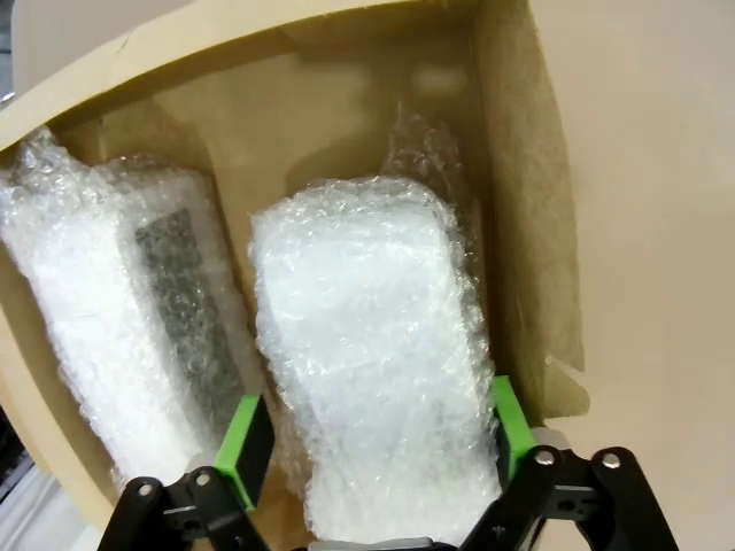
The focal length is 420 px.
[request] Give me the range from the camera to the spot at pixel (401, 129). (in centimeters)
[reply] About 15.9 centimeters.
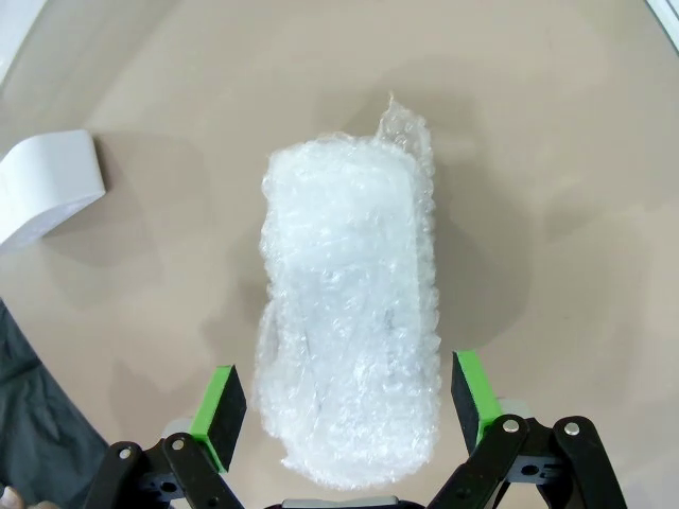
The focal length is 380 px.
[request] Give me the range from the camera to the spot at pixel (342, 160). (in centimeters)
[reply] About 12.9 centimeters.
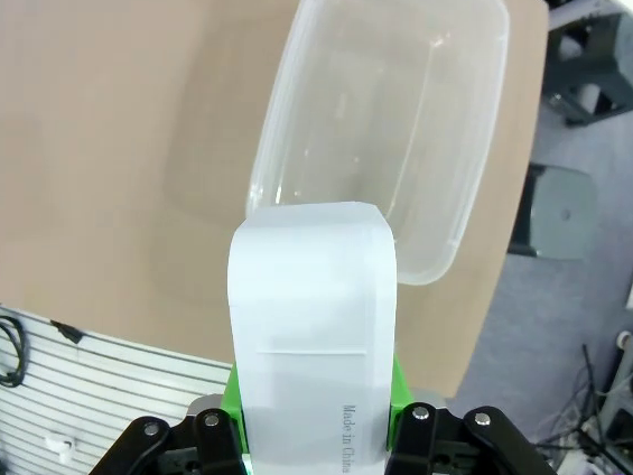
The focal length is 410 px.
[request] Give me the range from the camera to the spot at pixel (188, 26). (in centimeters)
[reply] About 42.3 centimeters.
